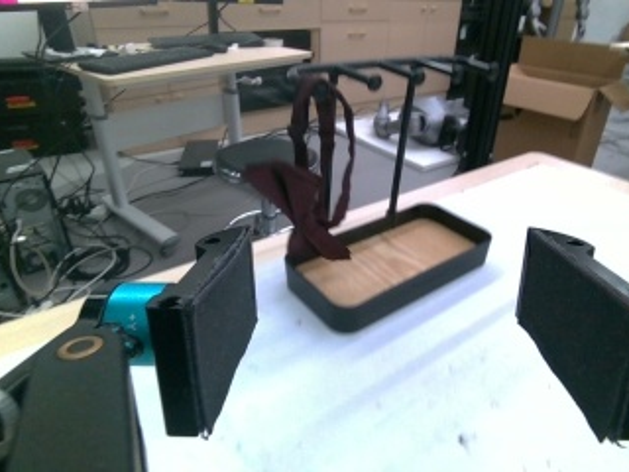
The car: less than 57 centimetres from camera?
I don't see any car in this image.
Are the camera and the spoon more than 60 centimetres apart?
I can't find the spoon in this picture.
Compare the depth of the black wooden-floored tray and the spot at (449, 176). Which is farther? Reply in plain English.
Probably the spot at (449, 176).
